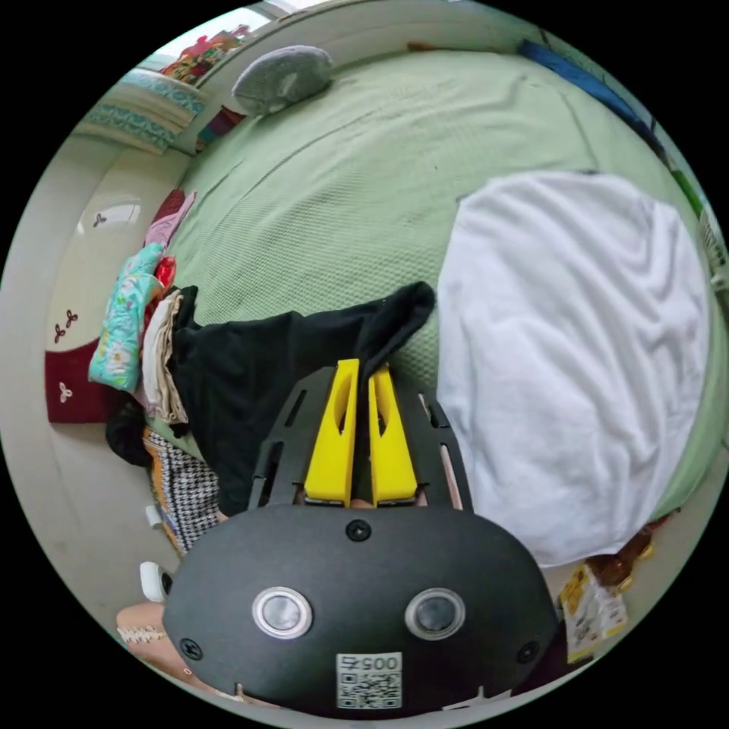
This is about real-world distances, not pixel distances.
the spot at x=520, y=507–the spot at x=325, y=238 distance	13.7 in
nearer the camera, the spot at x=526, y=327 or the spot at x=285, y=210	The spot at x=526, y=327
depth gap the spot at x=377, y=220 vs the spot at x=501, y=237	4.1 in
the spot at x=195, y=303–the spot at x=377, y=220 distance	17.4 in
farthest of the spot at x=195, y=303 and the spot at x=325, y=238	The spot at x=195, y=303
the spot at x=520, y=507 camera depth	3.9 in
